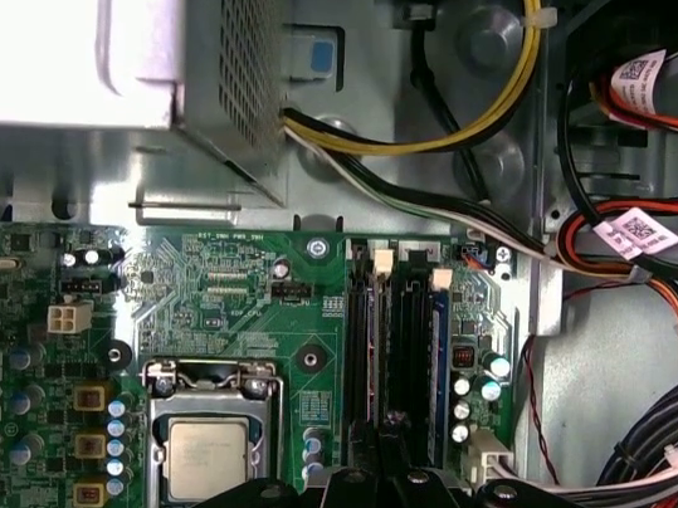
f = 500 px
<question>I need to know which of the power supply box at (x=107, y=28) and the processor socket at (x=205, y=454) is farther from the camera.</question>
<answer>processor socket</answer>
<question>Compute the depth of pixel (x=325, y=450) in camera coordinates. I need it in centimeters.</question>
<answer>19.6</answer>
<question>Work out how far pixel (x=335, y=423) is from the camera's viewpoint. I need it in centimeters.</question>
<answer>19.6</answer>
